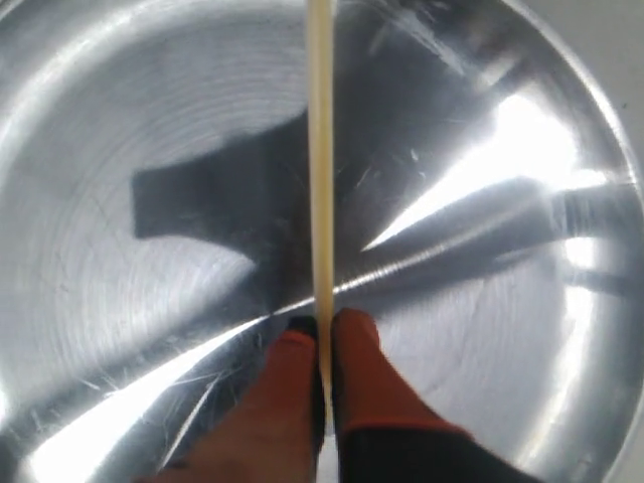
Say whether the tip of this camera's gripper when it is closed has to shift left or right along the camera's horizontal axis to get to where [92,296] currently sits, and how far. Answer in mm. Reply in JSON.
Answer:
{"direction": "left", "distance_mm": 75}

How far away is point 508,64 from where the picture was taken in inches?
6.01

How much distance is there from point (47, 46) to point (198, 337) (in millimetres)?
98

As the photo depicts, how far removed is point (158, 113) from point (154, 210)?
0.099 ft

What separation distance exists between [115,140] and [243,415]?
10.7cm

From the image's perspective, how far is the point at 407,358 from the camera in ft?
0.55

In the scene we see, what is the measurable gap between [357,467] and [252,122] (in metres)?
0.11

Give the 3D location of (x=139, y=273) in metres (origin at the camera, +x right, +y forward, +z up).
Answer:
(-0.058, 0.159, -0.017)

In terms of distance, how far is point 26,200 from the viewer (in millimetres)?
157

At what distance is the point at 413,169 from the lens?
0.16 meters

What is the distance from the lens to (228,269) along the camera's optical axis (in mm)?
158

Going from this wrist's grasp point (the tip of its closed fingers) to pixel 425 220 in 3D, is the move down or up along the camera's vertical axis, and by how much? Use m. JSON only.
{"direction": "up", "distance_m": 0.034}

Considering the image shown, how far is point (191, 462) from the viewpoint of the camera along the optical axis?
0.06m

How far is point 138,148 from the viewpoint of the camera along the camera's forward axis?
0.15 metres

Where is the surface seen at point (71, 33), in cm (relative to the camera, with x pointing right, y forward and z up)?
(-7.2, 14.4, 5.4)

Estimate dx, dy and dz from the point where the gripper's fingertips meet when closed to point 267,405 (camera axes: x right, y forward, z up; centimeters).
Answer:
(-1.0, -4.1, 0.5)

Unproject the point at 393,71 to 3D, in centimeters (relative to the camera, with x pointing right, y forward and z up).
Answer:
(2.3, 15.6, 4.7)

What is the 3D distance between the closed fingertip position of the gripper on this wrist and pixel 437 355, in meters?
0.06

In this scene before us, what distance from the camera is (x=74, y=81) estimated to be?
150 mm

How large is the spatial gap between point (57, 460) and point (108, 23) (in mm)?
141

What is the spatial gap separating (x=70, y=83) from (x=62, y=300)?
0.224ft

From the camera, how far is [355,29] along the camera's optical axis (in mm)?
152
